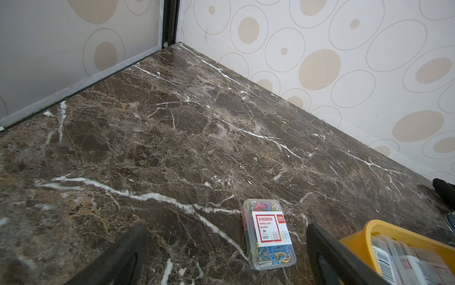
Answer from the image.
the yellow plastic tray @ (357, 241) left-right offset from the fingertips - 159mm right
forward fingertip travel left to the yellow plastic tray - 57mm
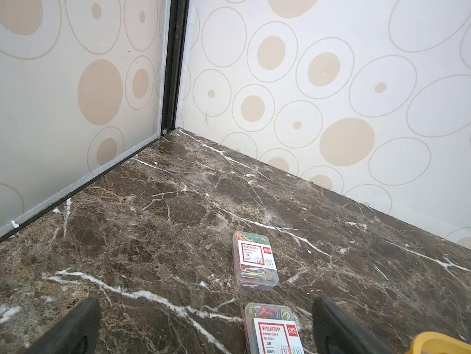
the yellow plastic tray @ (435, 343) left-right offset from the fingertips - 218mm right
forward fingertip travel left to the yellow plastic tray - 54mm
